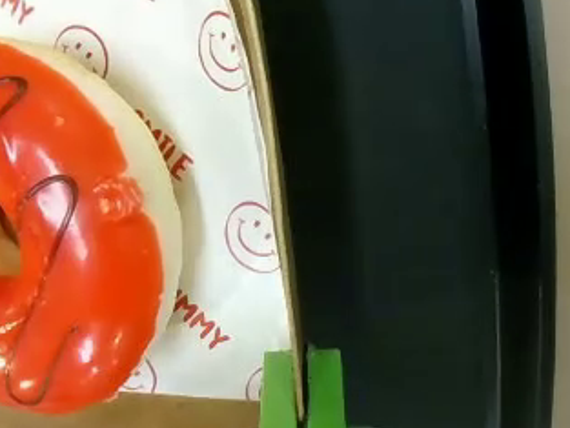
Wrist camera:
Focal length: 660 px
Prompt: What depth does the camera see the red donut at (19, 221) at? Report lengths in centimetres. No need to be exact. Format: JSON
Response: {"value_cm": 14}

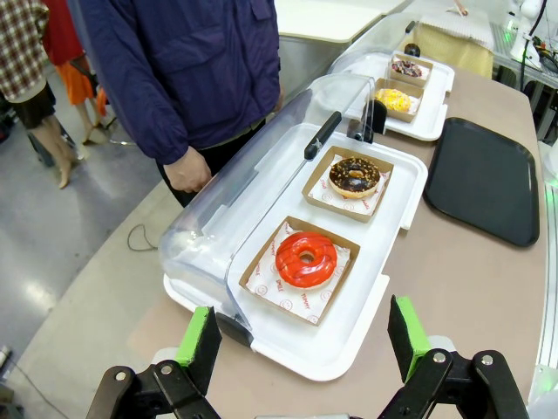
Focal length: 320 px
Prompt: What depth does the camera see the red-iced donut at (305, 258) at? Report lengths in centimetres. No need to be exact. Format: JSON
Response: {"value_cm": 47}

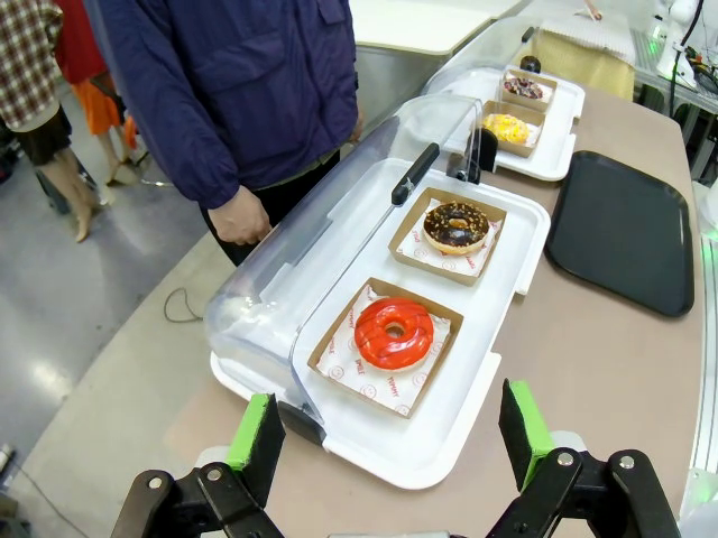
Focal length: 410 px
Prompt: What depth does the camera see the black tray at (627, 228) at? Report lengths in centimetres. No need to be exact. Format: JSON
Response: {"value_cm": 58}

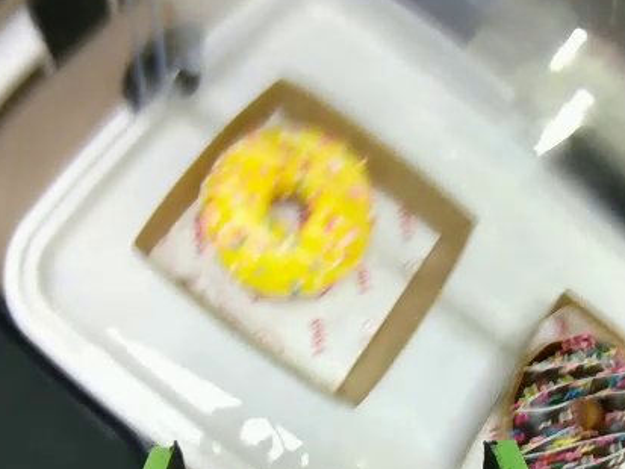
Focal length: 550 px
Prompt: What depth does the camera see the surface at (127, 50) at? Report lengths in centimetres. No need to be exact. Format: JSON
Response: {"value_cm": 34}

